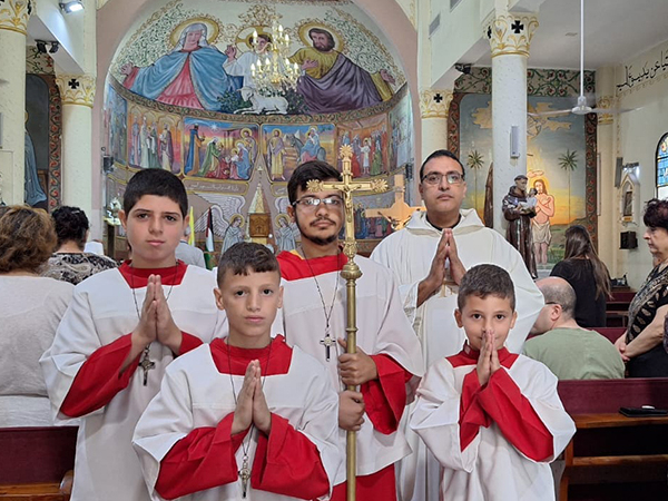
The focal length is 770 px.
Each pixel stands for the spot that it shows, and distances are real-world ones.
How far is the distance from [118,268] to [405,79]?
15.9 m

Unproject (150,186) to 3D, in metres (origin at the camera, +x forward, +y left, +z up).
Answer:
(2.58, 0.62, 0.22)

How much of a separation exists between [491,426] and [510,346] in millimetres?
857

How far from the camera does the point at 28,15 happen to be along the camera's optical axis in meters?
10.1

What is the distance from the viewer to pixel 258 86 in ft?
60.2

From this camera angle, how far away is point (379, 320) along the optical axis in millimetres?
2903

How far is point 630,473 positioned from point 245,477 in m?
2.27

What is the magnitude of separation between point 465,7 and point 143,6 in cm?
714

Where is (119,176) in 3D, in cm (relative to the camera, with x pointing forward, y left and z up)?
(1838, 513, 177)

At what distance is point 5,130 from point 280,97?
1240cm

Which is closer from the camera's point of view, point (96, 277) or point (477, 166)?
point (96, 277)

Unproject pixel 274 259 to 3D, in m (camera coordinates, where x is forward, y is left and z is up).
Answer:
(2.41, 0.19, -0.03)

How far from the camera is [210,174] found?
21.5 meters

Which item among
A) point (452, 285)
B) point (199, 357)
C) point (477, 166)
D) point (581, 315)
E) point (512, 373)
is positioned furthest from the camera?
point (477, 166)

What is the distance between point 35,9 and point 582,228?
8663 mm

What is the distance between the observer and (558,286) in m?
4.18

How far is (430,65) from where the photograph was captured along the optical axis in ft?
52.7

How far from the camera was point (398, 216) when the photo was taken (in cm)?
1212

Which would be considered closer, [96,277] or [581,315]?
[96,277]

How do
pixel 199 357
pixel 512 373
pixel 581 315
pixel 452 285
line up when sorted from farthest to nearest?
pixel 581 315 → pixel 452 285 → pixel 512 373 → pixel 199 357

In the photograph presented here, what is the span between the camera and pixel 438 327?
12.1ft

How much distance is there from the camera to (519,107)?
36.2ft
